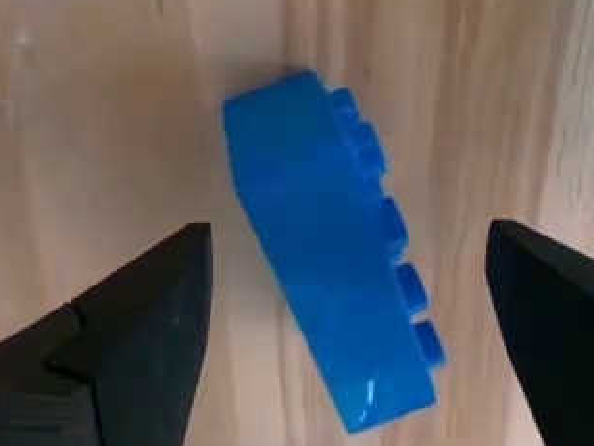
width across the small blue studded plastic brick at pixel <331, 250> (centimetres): 2.4
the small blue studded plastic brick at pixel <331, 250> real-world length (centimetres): 6.7
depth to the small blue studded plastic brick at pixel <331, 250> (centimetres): 10.3
